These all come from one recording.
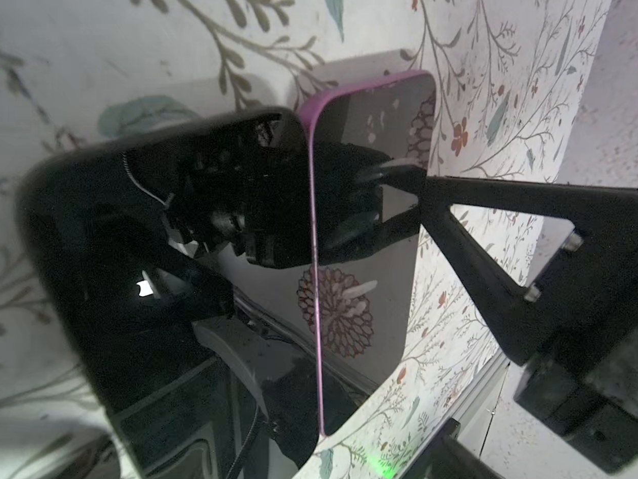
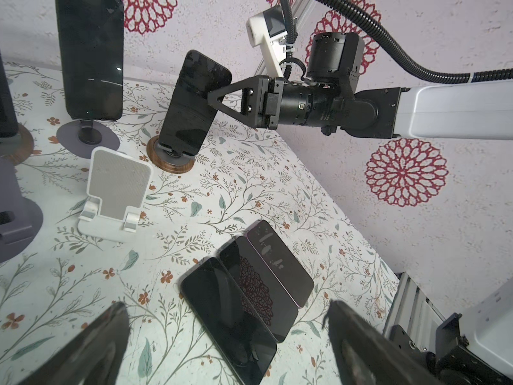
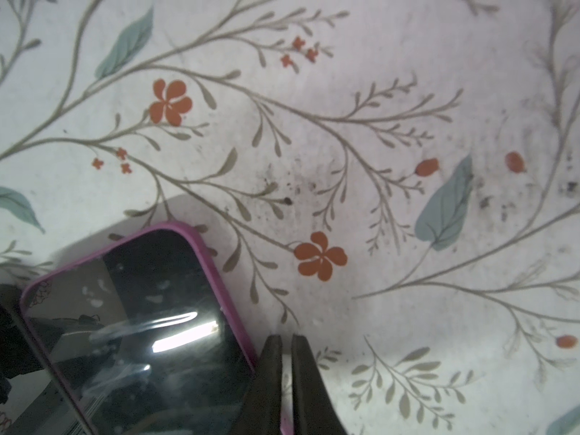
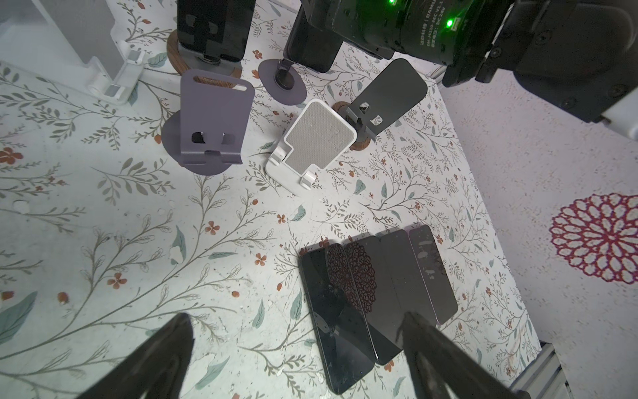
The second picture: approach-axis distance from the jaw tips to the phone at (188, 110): 293 millimetres
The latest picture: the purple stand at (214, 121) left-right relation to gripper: left
